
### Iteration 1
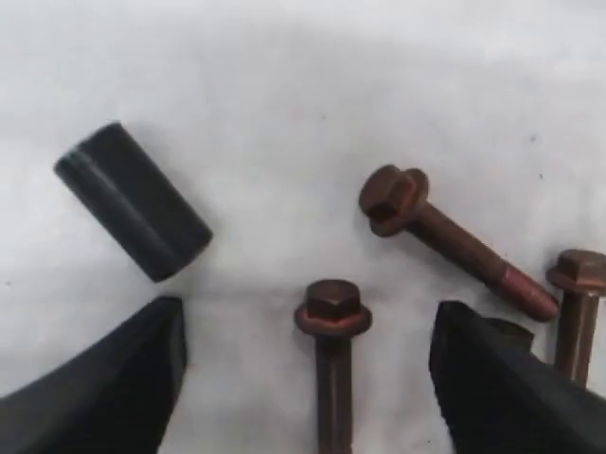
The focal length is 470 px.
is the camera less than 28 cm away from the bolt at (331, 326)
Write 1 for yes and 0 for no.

1


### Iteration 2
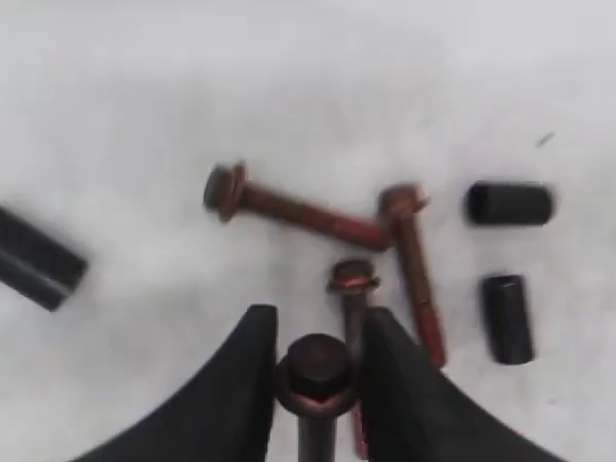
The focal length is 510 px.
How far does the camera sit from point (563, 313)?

About 23.7 cm.

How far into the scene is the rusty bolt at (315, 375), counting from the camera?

That's 10.7 cm.


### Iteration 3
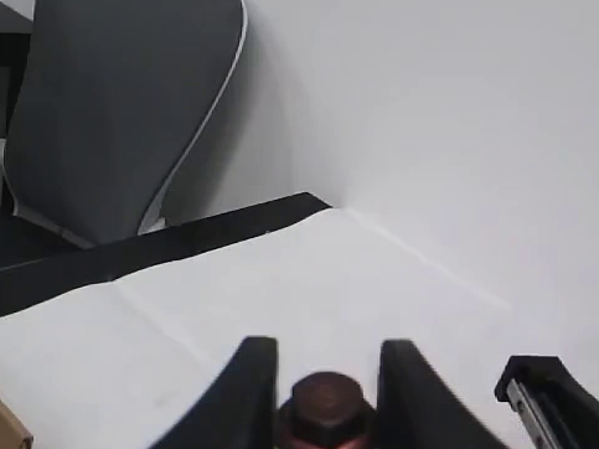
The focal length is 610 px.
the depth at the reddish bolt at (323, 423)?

10.3 cm or so.

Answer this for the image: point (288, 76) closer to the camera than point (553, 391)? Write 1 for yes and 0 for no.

0

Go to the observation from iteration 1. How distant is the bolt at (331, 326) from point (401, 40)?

roughly 8.1 cm

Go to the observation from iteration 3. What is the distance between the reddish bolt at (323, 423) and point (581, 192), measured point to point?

Looks like 66.2 cm.


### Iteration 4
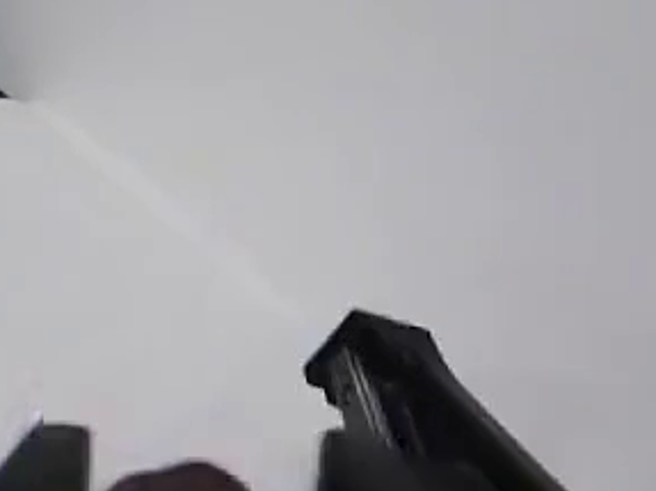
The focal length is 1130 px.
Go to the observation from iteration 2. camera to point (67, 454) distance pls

Looks like 17.5 cm.

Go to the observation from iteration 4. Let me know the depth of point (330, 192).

Around 78.2 cm.


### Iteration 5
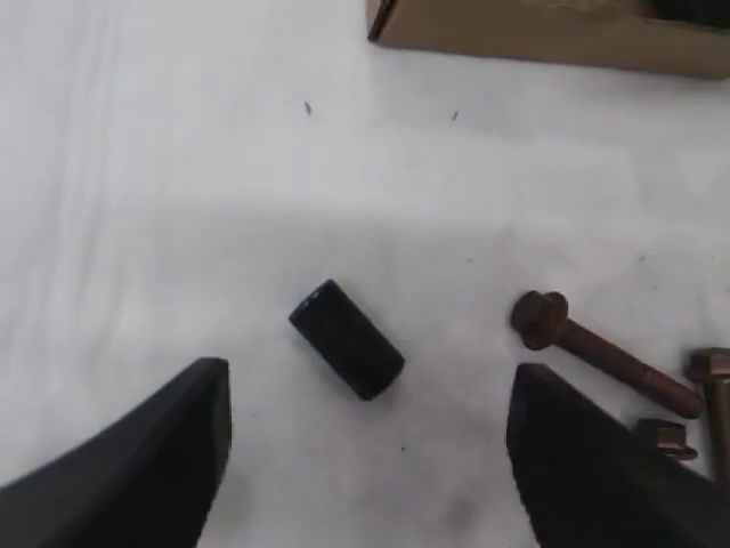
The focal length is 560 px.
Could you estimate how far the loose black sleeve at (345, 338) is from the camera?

The depth is 16.4 cm.

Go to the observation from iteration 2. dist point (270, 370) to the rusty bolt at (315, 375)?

Roughly 0.9 cm.


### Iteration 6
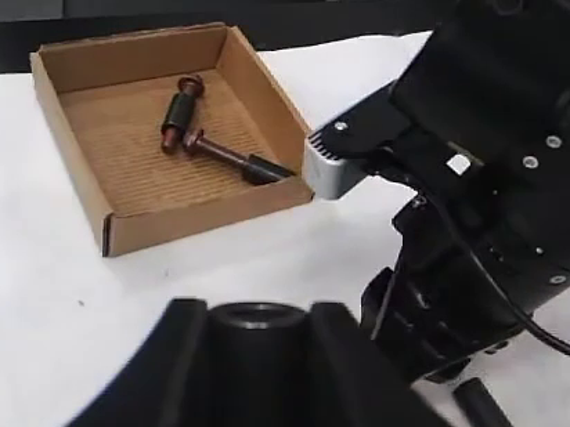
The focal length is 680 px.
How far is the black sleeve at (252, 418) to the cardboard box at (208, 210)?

Roughly 31.8 cm in a straight line.

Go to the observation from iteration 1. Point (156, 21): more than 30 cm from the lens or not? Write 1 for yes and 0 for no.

0

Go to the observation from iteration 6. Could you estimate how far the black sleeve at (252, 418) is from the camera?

It's roughly 10.5 cm from the lens.

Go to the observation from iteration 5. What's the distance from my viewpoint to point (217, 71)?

I'd estimate 18.3 cm.

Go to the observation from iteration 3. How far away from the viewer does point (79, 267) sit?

The depth is 64.0 cm.

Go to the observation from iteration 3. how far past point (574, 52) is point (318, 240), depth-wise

Point (318, 240) is farther by 16.0 cm.

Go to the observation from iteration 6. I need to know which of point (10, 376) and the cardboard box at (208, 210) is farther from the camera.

The more distant is the cardboard box at (208, 210).

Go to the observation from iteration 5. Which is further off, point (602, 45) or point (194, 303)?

Point (602, 45) lies farther out.

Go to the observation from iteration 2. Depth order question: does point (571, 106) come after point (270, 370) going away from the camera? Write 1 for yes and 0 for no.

1

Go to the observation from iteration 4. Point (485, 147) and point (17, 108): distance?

The distance is about 36.2 cm.

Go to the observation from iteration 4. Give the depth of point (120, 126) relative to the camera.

The depth is 83.8 cm.

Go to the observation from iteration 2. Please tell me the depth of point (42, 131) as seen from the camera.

That's 16.2 cm.

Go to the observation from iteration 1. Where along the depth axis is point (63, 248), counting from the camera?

That's 11.7 cm.

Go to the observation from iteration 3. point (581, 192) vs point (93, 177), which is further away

Point (93, 177) lies farther out.

